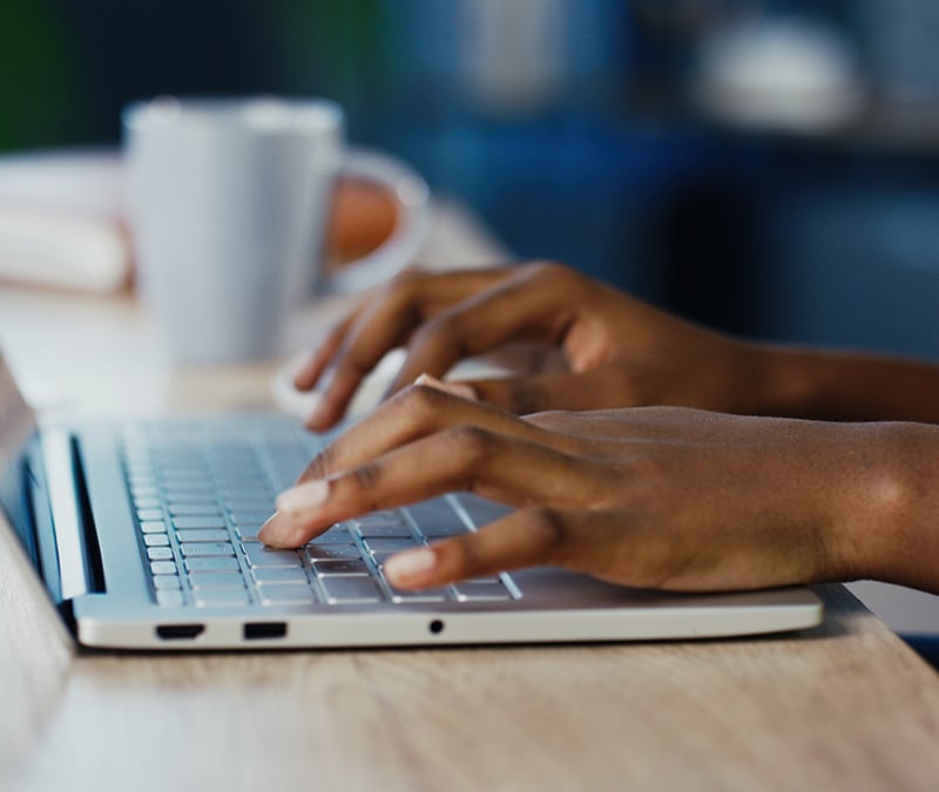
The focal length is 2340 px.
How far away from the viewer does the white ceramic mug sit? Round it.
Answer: As far as I can tell, the white ceramic mug is 92 centimetres from the camera.
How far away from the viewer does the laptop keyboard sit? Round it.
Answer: As far as I can tell, the laptop keyboard is 66 centimetres from the camera.
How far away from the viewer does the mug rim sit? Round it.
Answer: As far as I can tell, the mug rim is 97 centimetres from the camera.
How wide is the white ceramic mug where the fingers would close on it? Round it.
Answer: The true width of the white ceramic mug is 12 centimetres.
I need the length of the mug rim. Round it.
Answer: The span of the mug rim along its longest direction is 9 centimetres.
